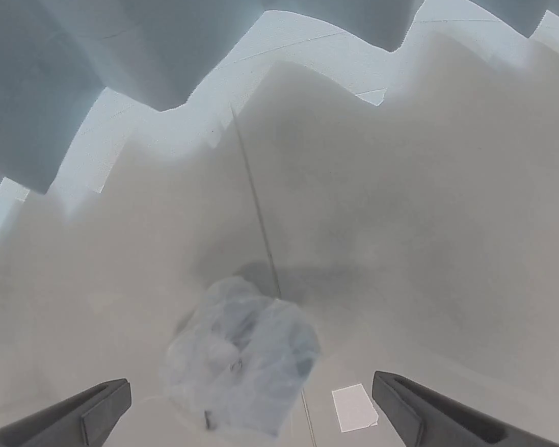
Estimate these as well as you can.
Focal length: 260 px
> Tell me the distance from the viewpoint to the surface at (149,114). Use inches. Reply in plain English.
The camera sees the surface at (149,114) at a depth of 10.5in.
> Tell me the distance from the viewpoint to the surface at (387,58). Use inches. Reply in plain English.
The camera sees the surface at (387,58) at a depth of 9.5in.
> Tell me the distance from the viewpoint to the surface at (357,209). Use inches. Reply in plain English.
The camera sees the surface at (357,209) at a depth of 8.0in.
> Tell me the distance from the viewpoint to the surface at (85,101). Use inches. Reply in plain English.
The camera sees the surface at (85,101) at a depth of 9.4in.
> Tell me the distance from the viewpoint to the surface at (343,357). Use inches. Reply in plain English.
The camera sees the surface at (343,357) at a depth of 6.9in.
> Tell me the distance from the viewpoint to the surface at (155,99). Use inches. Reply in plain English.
The camera sees the surface at (155,99) at a depth of 8.2in.
